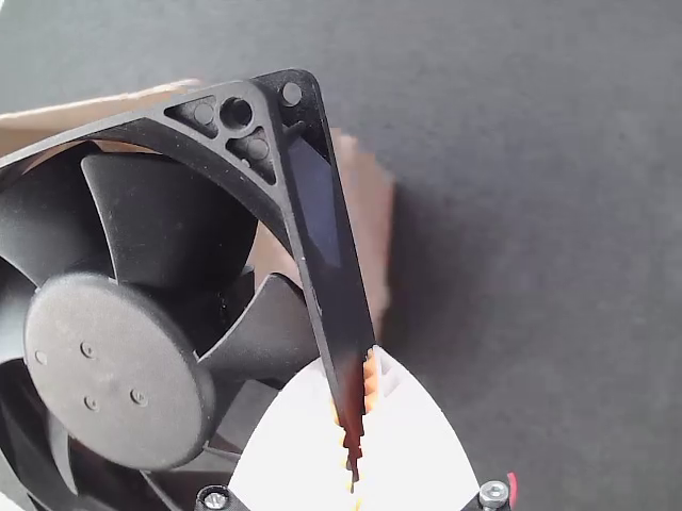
Question: What's the distance from my viewpoint to the mat located at (533, 159)?
Answer: About 13.6 inches

Question: how far away is the spot at (566, 68) from the camera in this shot
Answer: About 13.5 inches

Question: Judging from the image, how far is the spot at (566, 68) from the mat located at (533, 159)?
Answer: About 2.8 inches

Question: Measure how far the spot at (141, 64) and the spot at (427, 191) are from each other.
Answer: About 11.0 inches

Question: How far into the scene is the spot at (551, 130), counting from the camera?
Answer: About 13.5 inches

Question: How far does the spot at (141, 64) lie from the point of view of this shot?
Answer: About 18.0 inches

Question: i need the depth for the spot at (427, 191)
Answer: About 14.4 inches

